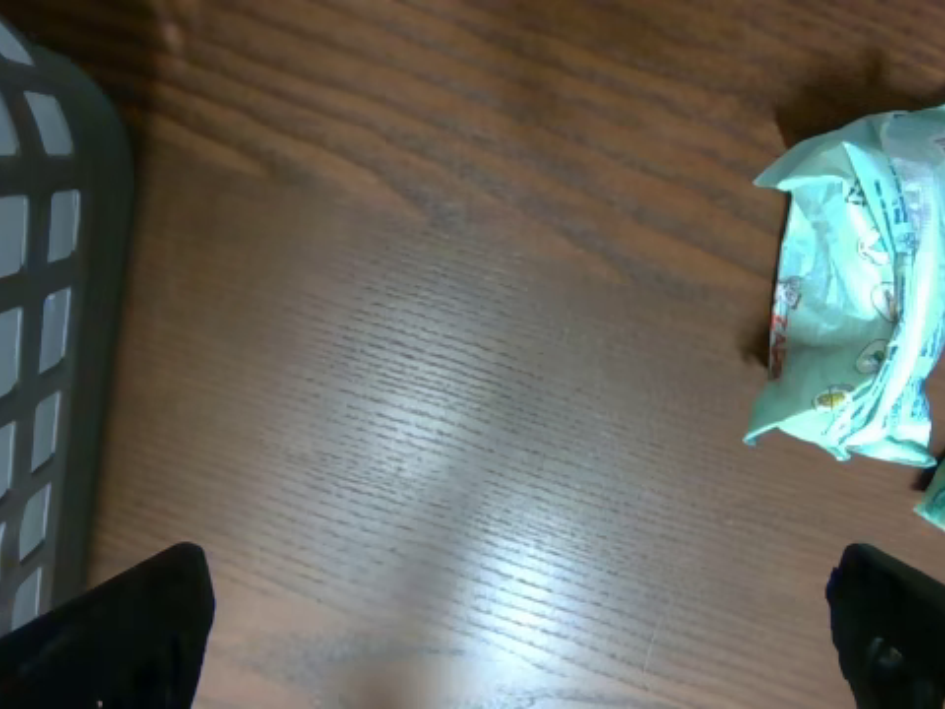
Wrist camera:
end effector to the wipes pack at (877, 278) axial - 0.113 m
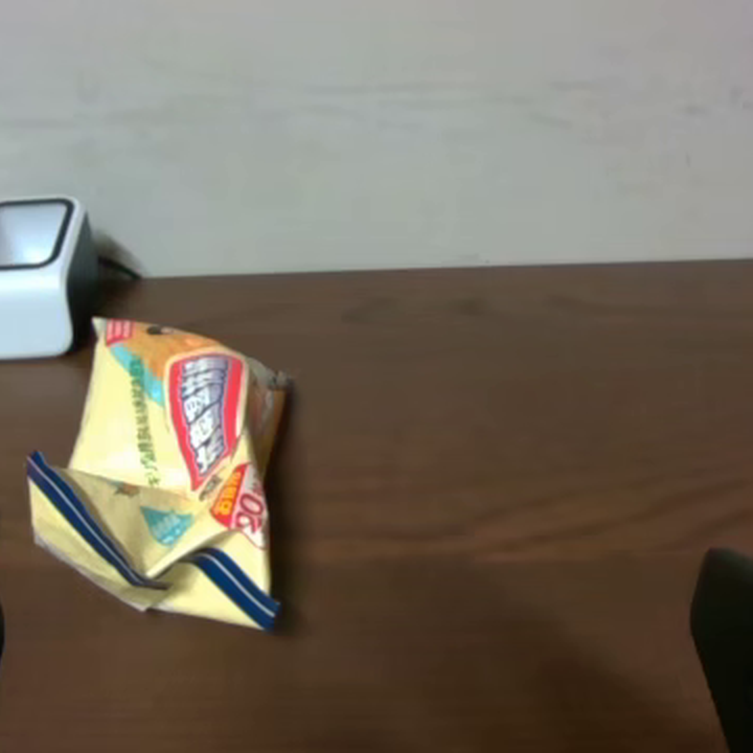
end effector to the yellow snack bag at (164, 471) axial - 0.207 m
